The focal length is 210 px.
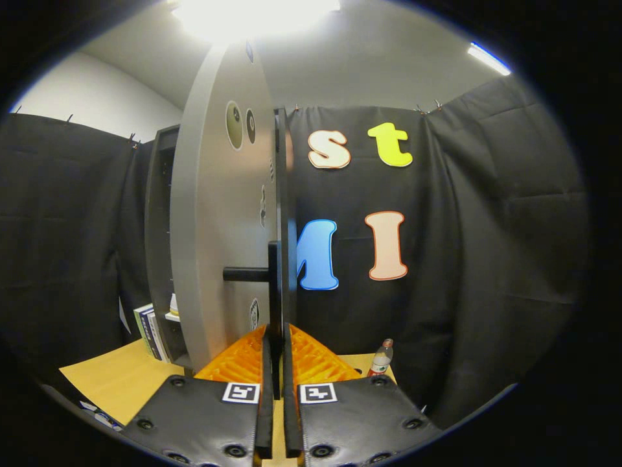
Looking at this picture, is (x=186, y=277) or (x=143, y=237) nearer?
(x=186, y=277)

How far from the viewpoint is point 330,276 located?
2.566 ft

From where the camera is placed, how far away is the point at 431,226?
77.0 centimetres

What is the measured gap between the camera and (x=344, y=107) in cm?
85.4

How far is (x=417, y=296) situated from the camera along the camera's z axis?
2.476ft

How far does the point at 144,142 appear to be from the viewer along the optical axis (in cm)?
97.4

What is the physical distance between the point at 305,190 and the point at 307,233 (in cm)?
19.9

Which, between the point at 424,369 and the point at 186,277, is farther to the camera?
the point at 424,369

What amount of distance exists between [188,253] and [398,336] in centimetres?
92.3

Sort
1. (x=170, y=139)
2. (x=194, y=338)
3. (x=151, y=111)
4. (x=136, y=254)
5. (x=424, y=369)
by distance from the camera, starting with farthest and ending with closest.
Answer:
(x=151, y=111), (x=136, y=254), (x=424, y=369), (x=170, y=139), (x=194, y=338)

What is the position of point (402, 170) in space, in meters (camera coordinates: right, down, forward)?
(0.394, -0.304, 0.804)

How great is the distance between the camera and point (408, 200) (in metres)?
0.794

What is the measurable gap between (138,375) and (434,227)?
1.312 metres

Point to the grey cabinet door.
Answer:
[215,213]

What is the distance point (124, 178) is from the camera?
889 mm

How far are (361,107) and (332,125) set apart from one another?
0.689 feet

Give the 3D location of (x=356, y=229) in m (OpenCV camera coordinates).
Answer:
(0.176, -0.017, 0.803)

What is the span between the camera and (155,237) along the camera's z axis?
0.443 meters

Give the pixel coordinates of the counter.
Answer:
(121, 380)
